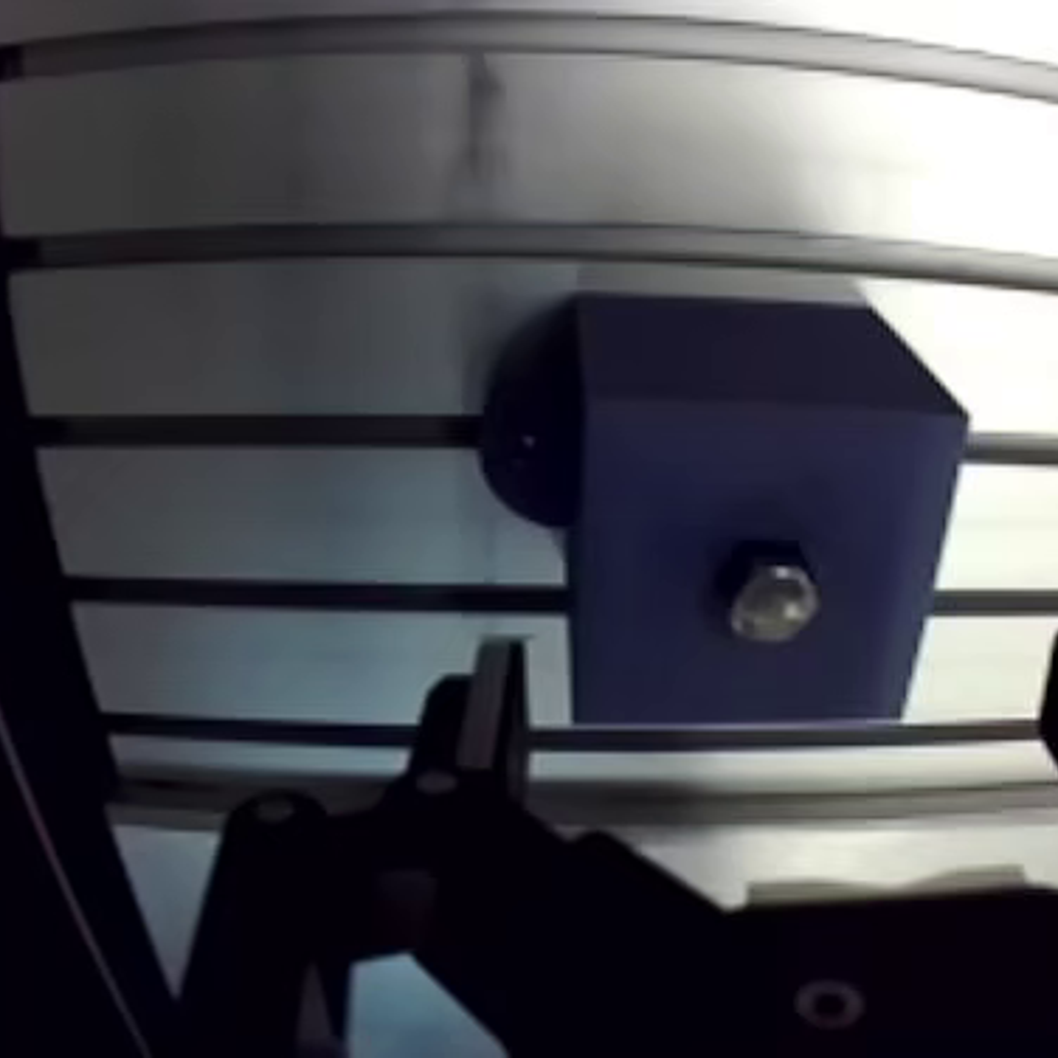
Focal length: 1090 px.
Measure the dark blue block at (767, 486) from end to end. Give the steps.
Physical size: about 9.6 cm
Edge pixels: (765, 721), (770, 304)
Size in the image = sqrt((770 - 765)^2 + (721 - 304)^2) = 417 px
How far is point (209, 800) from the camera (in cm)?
32.7
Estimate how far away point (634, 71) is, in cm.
23.1
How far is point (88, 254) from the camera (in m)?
0.251
